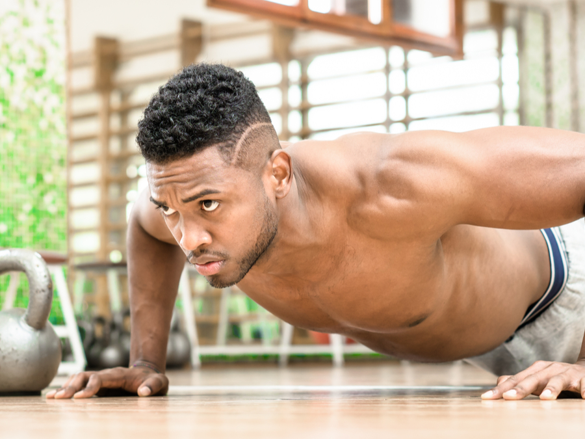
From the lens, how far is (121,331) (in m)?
4.03

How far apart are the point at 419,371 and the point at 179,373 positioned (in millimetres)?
1030

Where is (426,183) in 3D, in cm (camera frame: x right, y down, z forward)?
(19, -5, 115)

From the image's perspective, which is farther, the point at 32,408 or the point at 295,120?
the point at 295,120

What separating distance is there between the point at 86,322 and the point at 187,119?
3.53m

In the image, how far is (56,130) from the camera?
4353 millimetres

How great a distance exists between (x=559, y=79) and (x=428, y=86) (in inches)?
37.1

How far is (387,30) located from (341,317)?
2915 millimetres

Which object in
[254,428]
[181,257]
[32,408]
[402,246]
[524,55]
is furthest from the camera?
[524,55]

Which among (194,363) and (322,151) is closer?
(322,151)

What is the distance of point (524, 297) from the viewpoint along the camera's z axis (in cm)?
152

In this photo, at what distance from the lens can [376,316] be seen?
52.5 inches

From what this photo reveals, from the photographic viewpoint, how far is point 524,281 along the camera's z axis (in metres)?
1.51

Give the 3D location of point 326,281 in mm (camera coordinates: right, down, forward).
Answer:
(54, 98, 1288)

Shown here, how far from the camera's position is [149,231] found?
4.93ft

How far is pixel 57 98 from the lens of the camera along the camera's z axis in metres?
4.36

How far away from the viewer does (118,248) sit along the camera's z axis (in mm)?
6072

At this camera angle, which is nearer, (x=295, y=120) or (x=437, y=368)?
(x=437, y=368)

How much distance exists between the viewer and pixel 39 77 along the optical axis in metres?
4.30

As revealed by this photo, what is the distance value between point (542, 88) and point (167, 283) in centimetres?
485

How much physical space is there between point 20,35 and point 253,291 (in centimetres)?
330

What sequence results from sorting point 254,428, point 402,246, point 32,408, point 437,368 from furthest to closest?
1. point 437,368
2. point 402,246
3. point 32,408
4. point 254,428

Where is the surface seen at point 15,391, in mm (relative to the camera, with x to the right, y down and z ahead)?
(-472, 294, 1380)
